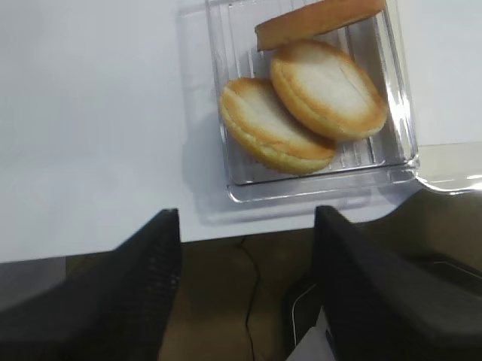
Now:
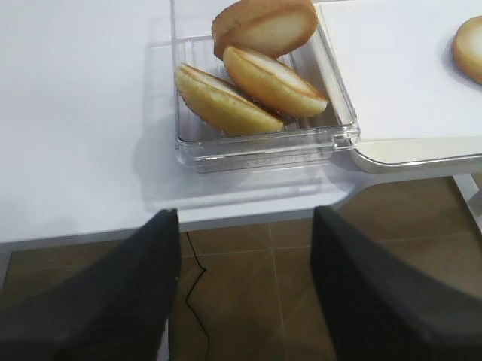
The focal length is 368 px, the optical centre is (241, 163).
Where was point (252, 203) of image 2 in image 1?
[300, 216]
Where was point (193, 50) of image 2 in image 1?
[230, 20]
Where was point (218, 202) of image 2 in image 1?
[268, 216]
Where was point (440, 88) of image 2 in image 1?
out of view
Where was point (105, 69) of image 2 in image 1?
[137, 51]
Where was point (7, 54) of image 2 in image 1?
[30, 33]
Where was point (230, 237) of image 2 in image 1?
hidden
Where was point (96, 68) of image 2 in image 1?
[128, 50]
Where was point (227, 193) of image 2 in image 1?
[276, 206]
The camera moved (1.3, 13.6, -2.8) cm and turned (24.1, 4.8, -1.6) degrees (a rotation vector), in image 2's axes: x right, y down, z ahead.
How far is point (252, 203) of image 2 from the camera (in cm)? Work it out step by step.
Same point in image 1: (300, 216)
Lens distortion: small
Without the rotation = (300, 216) rotated by (-24.1, -4.8, 1.6) degrees = (271, 396)
Disparity in y = 396 - 203 = 193 px
Pixels from centre = 396 - 163 = 233 px
Depth = (focal length × move down - pixels from centre × move ahead) / disparity = (368 × 13.6 - 233 × (-2.8)) / 193 = (5004.8 - (-652.4)) / 193 = 5657.2 / 193 = 29.3 cm
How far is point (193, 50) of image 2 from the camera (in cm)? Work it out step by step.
Same point in image 1: (230, 20)
Lens distortion: small
Without the rotation = (230, 20) rotated by (-24.1, -4.8, 1.6) degrees = (202, 181)
Disparity in y = 181 - 50 = 131 px
Pixels from centre = 181 - 163 = 18 px
Depth = (focal length × move down - pixels from centre × move ahead) / disparity = (368 × 13.6 - 18 × (-2.8)) / 131 = (5004.8 - (-50.4)) / 131 = 5055.2 / 131 = 38.6 cm
